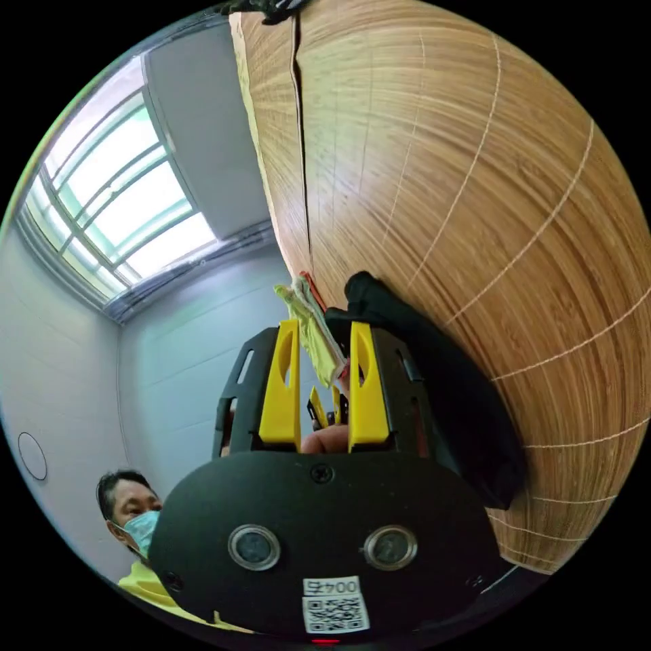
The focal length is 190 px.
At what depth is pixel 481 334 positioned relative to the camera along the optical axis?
10.1cm

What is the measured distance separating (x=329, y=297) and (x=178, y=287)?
190.6 centimetres

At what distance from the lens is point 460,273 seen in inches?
4.05

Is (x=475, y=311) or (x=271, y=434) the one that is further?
(x=475, y=311)

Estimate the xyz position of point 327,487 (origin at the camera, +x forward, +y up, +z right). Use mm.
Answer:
(41, -43, 0)

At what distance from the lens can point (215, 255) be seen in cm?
149.6

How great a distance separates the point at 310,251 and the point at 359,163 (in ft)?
1.057

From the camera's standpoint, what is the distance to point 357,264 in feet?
0.794

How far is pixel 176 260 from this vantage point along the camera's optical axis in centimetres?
139.5

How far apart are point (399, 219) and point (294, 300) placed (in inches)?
20.28

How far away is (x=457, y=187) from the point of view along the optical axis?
75 mm

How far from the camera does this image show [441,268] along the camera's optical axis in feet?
0.385

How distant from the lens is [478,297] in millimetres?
95

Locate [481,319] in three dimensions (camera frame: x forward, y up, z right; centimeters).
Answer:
(9.8, 0.6, 10.0)

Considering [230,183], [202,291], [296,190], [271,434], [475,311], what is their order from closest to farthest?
1. [271,434]
2. [475,311]
3. [296,190]
4. [230,183]
5. [202,291]

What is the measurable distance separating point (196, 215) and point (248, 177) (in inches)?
22.54

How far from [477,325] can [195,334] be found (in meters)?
1.796

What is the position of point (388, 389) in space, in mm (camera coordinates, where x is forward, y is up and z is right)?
(74, -25, 25)

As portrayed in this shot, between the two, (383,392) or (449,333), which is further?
(449,333)

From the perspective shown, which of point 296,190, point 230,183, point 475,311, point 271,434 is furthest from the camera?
point 230,183

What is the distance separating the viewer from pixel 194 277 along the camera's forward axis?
1567mm

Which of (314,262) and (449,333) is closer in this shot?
(449,333)

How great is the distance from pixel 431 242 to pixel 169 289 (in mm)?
2195
